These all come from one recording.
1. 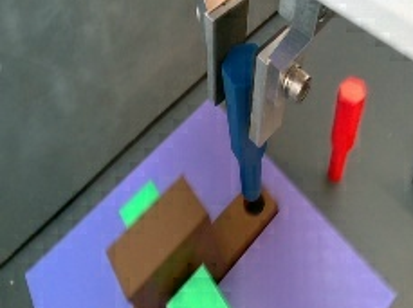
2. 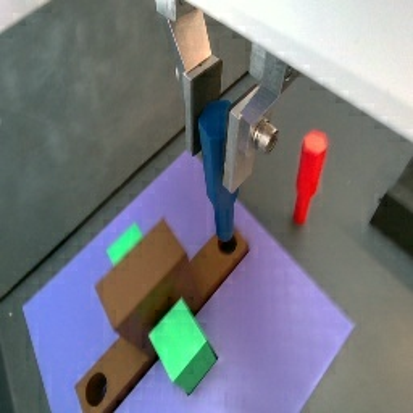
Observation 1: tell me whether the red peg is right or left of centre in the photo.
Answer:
right
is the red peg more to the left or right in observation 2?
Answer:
right
